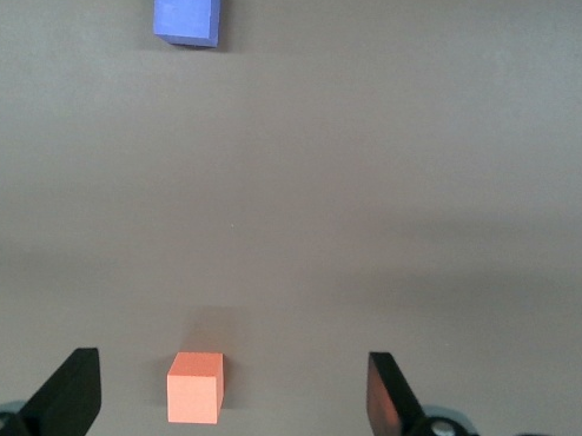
* **orange block (x, y):** (x=196, y=388)
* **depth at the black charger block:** No black charger block in this image.
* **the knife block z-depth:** Not in view.
* **the spot at pixel (x=317, y=377) distance from lens:** 61.3 cm.
* **distance camera to the purple block:** 45.6 cm.
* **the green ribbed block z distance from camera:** Not in the image.
